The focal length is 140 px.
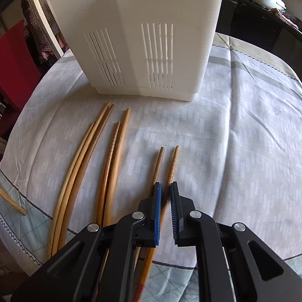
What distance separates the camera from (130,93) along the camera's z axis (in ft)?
0.543

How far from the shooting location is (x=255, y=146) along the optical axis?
130 millimetres

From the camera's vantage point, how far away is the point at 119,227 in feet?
0.225

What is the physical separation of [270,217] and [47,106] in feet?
1.160

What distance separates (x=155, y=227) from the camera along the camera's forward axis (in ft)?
0.241

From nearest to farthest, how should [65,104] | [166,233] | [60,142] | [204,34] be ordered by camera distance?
1. [204,34]
2. [166,233]
3. [60,142]
4. [65,104]

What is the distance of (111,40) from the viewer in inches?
3.62

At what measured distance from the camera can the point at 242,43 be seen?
0.208m

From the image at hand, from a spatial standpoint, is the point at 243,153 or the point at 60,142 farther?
the point at 60,142

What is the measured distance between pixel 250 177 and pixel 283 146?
2.92 inches

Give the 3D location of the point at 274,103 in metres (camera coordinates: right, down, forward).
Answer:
(0.184, -0.074, 0.146)

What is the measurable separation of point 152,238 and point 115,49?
145mm

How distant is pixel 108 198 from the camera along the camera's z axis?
127mm

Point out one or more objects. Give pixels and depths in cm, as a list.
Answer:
- holder (141, 46): 9.6 cm
- pale patterned cloth (246, 144): 13.2 cm

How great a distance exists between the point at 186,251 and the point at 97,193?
0.103 metres

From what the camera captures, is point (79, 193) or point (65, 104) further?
point (65, 104)

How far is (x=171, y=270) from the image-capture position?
10.0cm

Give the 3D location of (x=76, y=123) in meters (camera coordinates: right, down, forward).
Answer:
(-0.098, -0.036, 0.167)
